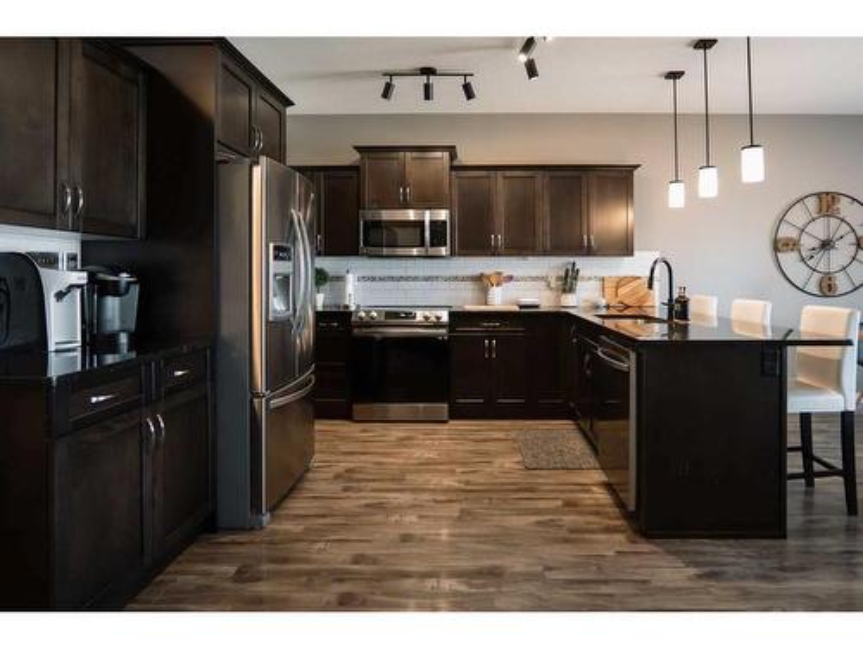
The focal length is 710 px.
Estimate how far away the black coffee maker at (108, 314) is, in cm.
298.8
